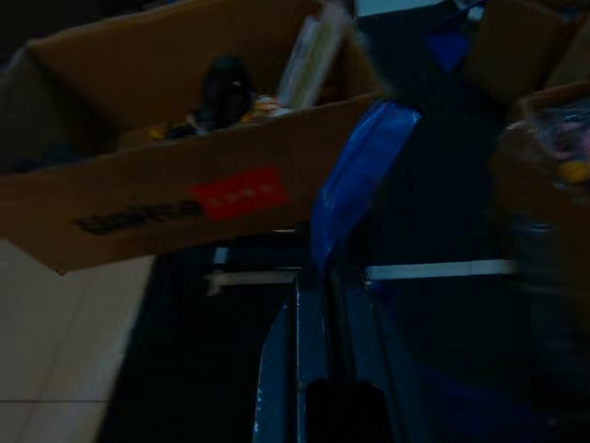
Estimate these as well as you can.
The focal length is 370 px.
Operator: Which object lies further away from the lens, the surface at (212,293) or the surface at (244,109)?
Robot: The surface at (212,293)
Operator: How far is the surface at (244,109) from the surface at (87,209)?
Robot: About 21.0 centimetres
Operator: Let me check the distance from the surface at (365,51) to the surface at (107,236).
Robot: About 34.1 centimetres
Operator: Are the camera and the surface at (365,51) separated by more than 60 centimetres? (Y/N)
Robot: N
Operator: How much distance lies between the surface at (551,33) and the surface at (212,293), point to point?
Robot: About 98.7 centimetres
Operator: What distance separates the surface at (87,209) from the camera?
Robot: About 37.6 centimetres
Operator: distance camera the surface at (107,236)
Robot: About 41.5 centimetres
